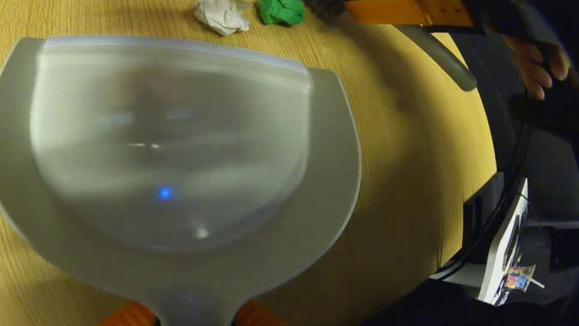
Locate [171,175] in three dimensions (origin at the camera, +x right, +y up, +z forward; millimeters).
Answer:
(-70, -8, 150)

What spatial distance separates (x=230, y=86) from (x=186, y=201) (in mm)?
92

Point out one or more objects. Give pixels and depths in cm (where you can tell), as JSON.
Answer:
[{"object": "grey dustpan", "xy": [171, 153], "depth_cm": 15.3}, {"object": "white paper ball", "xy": [221, 14]}, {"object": "green paper ball", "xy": [281, 8]}]

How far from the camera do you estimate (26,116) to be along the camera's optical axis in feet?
0.33

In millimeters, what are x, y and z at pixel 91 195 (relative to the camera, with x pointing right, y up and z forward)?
(-110, -20, 121)

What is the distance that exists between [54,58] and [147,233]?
144 mm

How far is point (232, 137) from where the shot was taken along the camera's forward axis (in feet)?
0.57

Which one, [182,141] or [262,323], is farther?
[182,141]

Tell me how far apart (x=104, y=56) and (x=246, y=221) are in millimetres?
151

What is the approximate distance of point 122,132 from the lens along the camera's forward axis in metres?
0.14

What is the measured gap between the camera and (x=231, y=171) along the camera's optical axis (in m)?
0.17

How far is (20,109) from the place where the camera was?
0.314ft

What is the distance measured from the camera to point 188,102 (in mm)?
161

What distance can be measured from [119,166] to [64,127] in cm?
4.6

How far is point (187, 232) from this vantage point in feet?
0.47

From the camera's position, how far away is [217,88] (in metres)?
0.17

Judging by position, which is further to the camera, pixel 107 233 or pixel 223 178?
pixel 223 178
